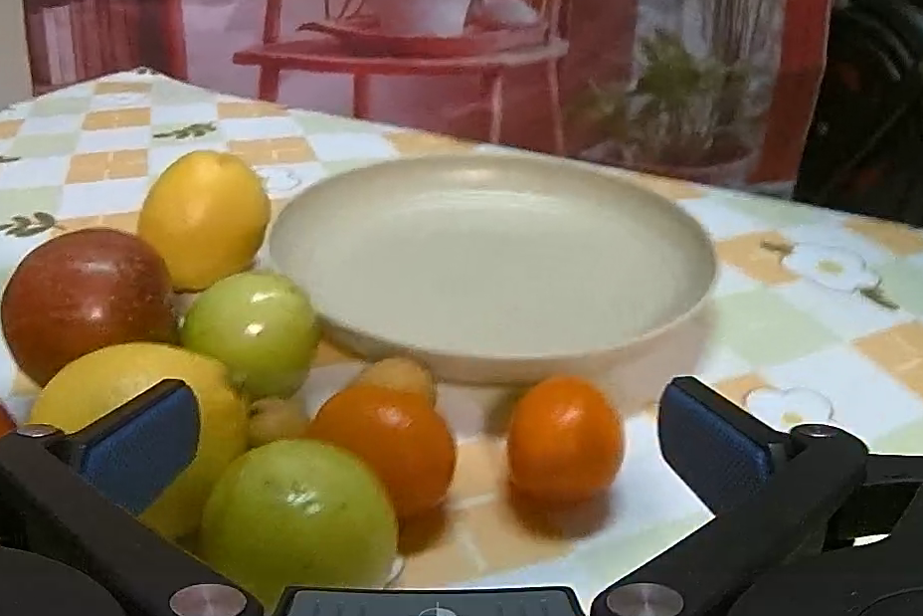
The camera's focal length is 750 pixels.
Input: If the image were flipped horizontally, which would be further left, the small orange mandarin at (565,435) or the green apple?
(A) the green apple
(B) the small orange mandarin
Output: (B)
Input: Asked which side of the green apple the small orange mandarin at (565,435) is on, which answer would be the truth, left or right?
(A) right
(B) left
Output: (A)
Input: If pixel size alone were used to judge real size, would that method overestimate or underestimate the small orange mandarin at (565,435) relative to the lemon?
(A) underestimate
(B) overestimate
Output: (B)
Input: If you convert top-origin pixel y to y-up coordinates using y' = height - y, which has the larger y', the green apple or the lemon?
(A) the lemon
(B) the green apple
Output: (A)
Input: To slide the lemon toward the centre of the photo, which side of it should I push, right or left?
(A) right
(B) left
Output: (B)
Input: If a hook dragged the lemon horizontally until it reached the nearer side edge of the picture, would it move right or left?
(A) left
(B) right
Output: (A)
